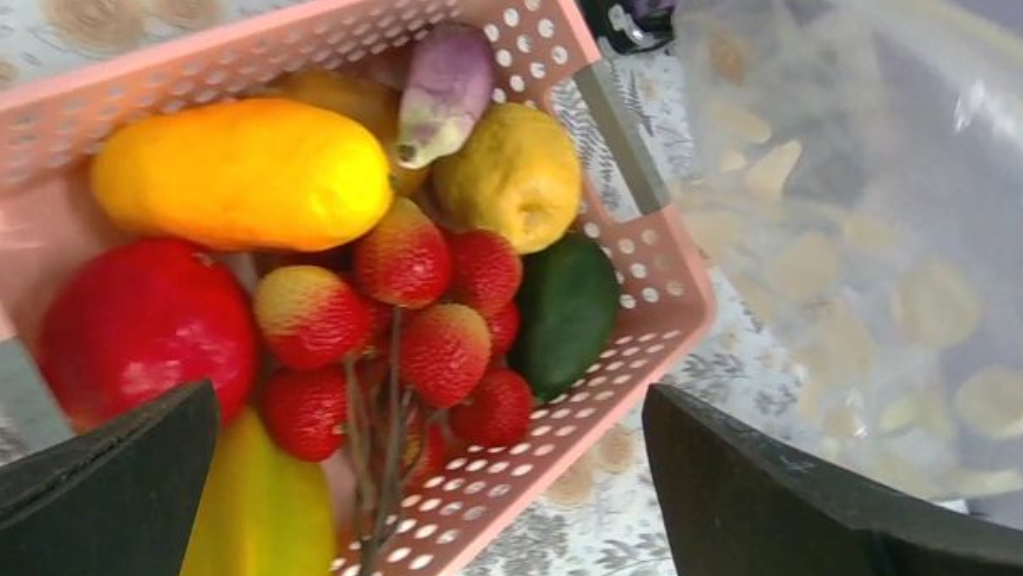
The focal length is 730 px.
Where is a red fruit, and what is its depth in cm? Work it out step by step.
Position in the image: (146, 326)
Edges: (38, 340), (253, 325)
Span in pixels = √((253 − 38)² + (340 − 325)²) = 216 px
Actual span ≈ 6.8 cm
Distance = focal length × actual span / span in pixels = 730 × 6.8 / 216 = 23.0 cm
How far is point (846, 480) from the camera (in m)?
0.10
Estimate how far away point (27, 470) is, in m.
0.10
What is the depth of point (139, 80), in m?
0.24
